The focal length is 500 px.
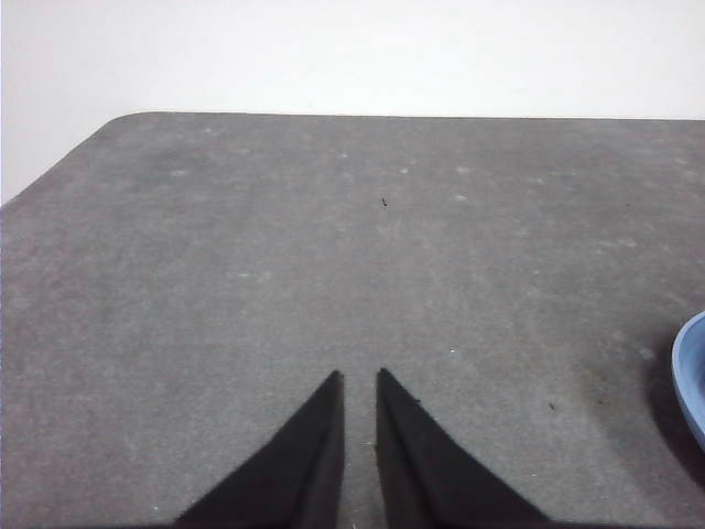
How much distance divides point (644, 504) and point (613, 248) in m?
0.243

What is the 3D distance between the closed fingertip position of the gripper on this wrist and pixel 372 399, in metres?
0.160

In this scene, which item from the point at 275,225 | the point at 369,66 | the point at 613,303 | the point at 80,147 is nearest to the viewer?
the point at 613,303

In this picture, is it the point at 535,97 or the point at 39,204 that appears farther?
the point at 535,97

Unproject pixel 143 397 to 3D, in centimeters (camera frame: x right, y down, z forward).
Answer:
(-11.9, 7.2, 27.5)

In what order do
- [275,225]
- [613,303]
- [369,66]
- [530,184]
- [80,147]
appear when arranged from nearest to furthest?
1. [613,303]
2. [275,225]
3. [530,184]
4. [80,147]
5. [369,66]

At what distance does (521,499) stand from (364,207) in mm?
417

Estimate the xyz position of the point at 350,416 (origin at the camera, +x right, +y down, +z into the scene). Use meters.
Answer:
(-0.005, 0.080, 0.267)

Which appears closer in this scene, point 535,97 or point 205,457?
point 205,457

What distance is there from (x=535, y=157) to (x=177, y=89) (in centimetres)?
49.1

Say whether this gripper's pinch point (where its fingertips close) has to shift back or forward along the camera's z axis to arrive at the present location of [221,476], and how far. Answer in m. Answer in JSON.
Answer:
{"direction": "forward", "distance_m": 0.112}

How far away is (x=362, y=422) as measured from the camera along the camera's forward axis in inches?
10.36

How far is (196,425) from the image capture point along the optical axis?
25.9 centimetres

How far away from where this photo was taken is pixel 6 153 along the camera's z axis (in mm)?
730

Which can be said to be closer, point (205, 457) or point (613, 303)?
point (205, 457)

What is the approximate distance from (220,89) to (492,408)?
60.4 centimetres

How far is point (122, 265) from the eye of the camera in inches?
15.26

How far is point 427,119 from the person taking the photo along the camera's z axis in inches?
28.47

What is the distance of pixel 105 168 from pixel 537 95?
1.896 ft

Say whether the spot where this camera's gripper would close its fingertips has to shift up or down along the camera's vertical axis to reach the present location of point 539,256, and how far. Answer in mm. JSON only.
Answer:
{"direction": "up", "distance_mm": 37}

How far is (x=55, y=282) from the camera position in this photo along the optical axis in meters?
0.365

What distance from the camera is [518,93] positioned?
0.722 meters

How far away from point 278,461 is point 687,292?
0.384m

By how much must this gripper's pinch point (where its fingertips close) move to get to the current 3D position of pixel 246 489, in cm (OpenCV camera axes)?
(-1.8, 0.4, -4.9)

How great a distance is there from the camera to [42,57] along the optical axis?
670 mm

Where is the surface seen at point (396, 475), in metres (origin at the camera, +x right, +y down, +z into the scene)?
(0.006, 0.038, 0.092)

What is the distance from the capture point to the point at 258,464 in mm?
81
